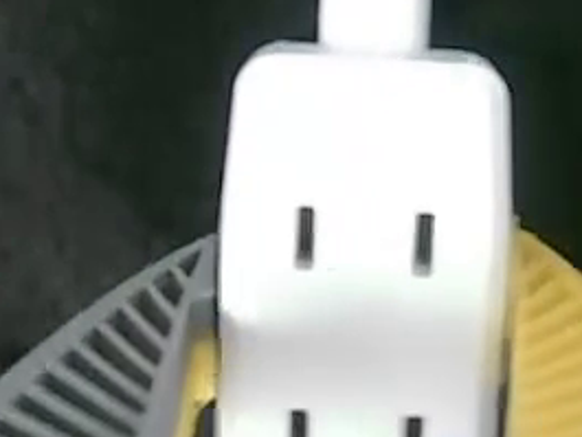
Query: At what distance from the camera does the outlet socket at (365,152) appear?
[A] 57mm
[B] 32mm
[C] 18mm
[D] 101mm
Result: D
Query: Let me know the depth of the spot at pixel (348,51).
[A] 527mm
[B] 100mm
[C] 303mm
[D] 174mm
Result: B
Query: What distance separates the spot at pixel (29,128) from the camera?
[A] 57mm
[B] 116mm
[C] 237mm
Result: B
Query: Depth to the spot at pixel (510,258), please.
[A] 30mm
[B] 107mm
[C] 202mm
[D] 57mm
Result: B
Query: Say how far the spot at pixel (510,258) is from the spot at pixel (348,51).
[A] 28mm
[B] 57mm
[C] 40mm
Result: A
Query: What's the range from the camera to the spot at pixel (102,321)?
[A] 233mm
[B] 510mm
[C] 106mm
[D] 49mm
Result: C
